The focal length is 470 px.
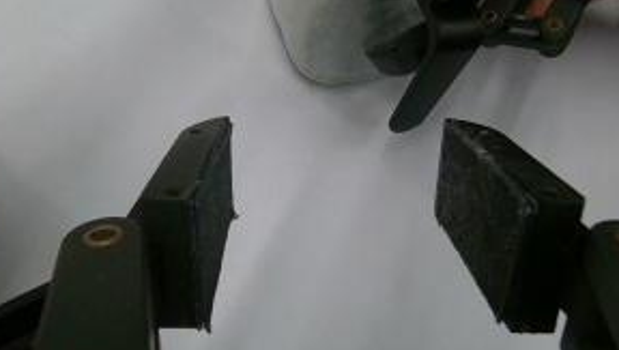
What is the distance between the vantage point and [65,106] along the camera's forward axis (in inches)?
7.30

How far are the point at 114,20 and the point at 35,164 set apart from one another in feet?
0.246

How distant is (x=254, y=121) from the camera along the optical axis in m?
0.204

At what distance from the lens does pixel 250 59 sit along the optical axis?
215 mm

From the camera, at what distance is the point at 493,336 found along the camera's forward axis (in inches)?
7.78

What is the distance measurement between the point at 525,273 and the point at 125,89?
0.562 feet

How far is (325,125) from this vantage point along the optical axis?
21.3 centimetres

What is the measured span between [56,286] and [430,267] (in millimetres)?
166

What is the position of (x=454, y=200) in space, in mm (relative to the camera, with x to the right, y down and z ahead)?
(30, 5, 100)

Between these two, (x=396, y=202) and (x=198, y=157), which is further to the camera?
(x=396, y=202)

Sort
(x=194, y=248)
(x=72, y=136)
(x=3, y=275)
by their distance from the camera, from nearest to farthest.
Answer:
(x=194, y=248), (x=3, y=275), (x=72, y=136)

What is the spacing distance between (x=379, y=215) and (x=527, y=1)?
10.0cm

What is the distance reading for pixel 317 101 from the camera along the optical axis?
0.708 ft

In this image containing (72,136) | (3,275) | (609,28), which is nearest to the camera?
(3,275)

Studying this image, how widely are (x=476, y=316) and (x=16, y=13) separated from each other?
23.5cm

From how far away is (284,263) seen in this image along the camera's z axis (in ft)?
0.609

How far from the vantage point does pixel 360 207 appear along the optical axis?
20.3 centimetres

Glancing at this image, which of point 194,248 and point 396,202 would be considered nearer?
point 194,248

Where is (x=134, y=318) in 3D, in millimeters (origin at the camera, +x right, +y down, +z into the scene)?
(-21, 17, 55)

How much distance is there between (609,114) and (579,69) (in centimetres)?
3.0

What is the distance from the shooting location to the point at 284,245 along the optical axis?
7.41 inches

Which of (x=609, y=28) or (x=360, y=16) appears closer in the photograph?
(x=360, y=16)

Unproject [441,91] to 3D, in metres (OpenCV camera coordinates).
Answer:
(0.049, -0.031, 0.174)
